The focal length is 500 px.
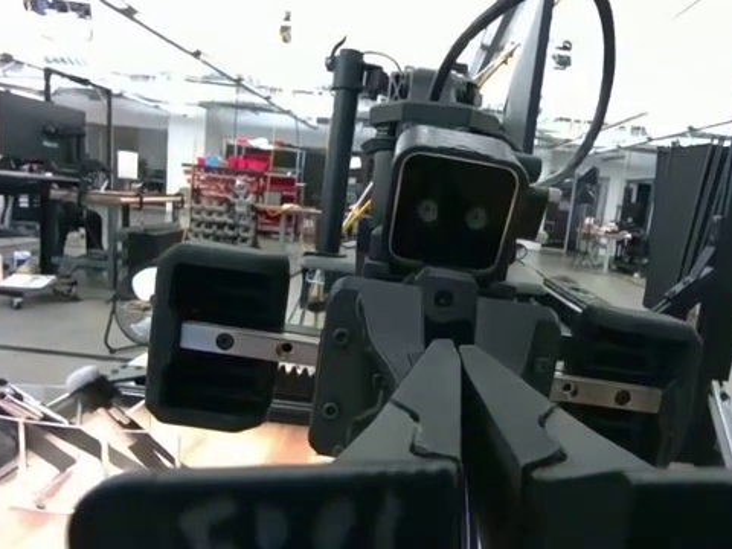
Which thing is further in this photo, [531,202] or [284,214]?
[284,214]

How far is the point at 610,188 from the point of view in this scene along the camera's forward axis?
442.4 centimetres

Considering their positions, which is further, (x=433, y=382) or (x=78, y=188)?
(x=78, y=188)

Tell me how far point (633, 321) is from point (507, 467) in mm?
125

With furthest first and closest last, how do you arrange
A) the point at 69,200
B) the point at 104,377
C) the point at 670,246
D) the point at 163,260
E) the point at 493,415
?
1. the point at 69,200
2. the point at 670,246
3. the point at 104,377
4. the point at 163,260
5. the point at 493,415

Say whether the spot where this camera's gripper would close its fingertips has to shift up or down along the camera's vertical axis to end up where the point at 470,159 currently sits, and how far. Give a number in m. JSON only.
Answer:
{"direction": "up", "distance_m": 0.060}

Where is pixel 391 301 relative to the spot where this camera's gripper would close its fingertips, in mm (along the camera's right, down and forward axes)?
(-13, -12, 47)

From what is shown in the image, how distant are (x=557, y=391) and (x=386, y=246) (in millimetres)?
81

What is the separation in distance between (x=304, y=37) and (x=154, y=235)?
2298 millimetres

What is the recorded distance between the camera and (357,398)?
155 mm

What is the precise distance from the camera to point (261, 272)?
0.167 m

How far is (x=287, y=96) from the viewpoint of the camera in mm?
4772

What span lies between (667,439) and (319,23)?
4.973 m

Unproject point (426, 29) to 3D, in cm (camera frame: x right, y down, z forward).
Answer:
(54.1, -216.4, 433.3)

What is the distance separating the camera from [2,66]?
4783mm

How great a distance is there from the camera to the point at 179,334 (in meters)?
0.170

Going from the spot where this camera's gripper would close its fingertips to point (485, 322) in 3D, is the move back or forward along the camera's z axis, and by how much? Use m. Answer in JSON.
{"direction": "forward", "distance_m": 0.050}

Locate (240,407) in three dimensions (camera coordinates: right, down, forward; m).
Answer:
(-0.044, 0.047, 0.179)

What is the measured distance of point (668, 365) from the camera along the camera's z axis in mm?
167

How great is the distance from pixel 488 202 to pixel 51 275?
4348 millimetres

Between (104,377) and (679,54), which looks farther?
(679,54)

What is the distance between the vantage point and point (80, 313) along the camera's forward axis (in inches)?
139.29

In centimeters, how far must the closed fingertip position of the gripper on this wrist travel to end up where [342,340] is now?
5.5

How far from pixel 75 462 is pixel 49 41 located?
548.1 centimetres

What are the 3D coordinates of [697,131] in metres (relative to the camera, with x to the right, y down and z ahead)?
(2.966, -1.280, 4.111)

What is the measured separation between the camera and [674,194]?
3.509 m

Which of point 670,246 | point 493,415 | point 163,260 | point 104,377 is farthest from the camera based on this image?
point 670,246
